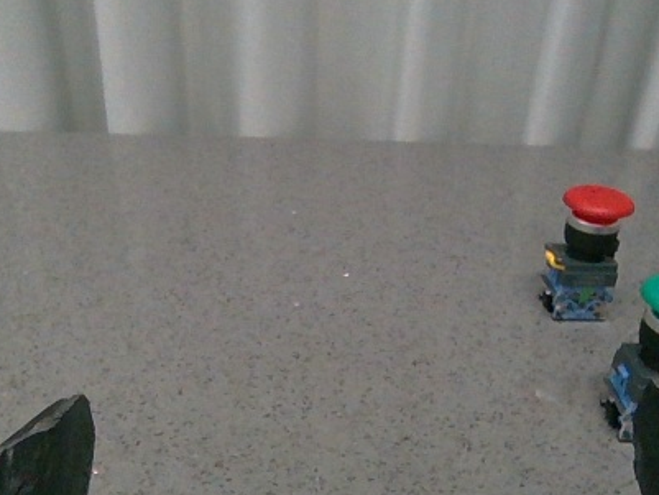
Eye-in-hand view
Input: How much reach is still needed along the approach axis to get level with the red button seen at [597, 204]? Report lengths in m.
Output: 0.254 m
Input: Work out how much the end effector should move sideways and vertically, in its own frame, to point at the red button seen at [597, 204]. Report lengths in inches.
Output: Right: 6.3 in and down: 3.1 in
